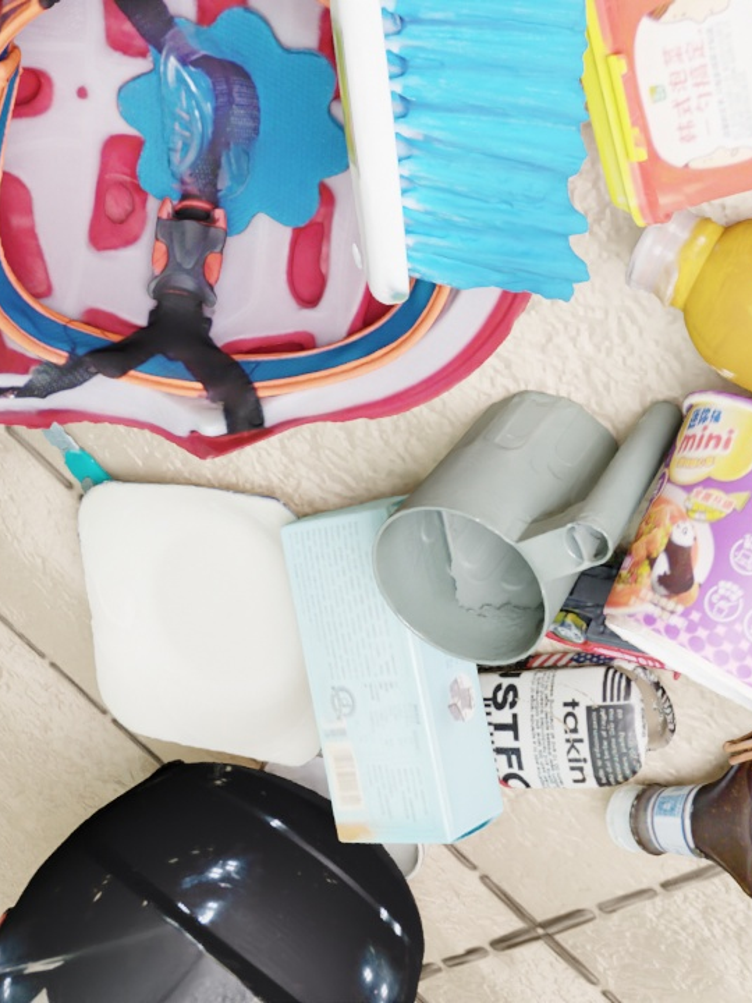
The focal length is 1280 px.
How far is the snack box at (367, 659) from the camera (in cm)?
65.7
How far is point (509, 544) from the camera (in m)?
0.519
